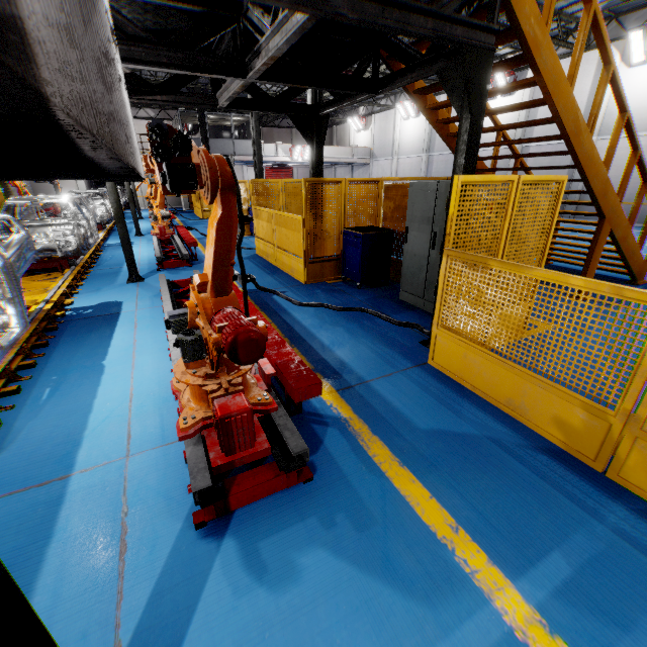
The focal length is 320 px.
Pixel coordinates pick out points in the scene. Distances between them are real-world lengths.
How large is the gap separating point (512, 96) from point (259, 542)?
26348 mm

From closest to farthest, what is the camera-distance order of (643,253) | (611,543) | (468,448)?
(611,543) → (468,448) → (643,253)

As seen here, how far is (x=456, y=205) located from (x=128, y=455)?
404 centimetres

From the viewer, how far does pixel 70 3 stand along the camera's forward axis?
86 centimetres

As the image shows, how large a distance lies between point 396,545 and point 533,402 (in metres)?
1.92

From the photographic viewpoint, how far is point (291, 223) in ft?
25.0

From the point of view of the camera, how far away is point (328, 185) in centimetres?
695

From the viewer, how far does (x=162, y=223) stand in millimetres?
11898

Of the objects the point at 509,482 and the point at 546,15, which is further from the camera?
the point at 546,15

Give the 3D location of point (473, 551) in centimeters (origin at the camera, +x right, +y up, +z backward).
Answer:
(98, -148, -210)

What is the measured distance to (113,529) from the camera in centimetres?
226

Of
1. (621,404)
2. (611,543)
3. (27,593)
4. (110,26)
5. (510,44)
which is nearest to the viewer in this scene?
(110,26)

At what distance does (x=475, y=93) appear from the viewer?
3367mm

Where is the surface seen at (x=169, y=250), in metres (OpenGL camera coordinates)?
(-5.04, 2.39, -10.57)

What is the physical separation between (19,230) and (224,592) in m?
5.52

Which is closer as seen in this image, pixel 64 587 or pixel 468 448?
pixel 64 587

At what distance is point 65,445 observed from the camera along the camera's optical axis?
2.98 metres

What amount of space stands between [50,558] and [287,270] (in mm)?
7039

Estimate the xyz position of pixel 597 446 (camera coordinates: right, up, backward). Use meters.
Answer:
(2.25, -1.01, -2.65)

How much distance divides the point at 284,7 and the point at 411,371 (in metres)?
3.68

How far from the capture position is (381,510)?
7.79 ft

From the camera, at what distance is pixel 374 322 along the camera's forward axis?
547 centimetres

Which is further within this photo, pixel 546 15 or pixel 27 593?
pixel 546 15
